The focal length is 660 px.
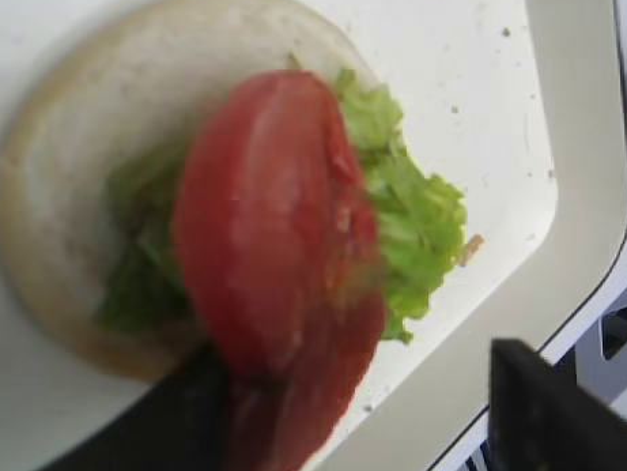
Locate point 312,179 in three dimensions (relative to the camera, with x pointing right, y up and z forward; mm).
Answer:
(0, 9, 108)

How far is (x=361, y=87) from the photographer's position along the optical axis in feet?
0.475

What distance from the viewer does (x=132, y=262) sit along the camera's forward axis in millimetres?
131

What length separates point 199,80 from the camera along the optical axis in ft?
0.426

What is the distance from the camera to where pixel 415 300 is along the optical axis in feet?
0.528

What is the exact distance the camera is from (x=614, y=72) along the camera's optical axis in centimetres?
19.5

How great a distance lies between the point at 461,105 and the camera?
0.636ft

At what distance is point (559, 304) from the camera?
22.8cm

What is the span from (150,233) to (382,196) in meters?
0.047

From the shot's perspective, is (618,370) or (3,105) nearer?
(3,105)

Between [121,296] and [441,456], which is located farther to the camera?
[441,456]

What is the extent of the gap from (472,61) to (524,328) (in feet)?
0.306

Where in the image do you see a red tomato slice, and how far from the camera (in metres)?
(269, 223), 0.098 metres

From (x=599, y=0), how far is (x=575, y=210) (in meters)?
0.079

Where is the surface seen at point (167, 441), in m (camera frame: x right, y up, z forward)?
(-0.018, -0.026, 0.085)

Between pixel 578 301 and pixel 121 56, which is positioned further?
pixel 578 301

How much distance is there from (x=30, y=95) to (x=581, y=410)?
0.106 m

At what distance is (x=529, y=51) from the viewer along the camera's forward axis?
20.4 centimetres
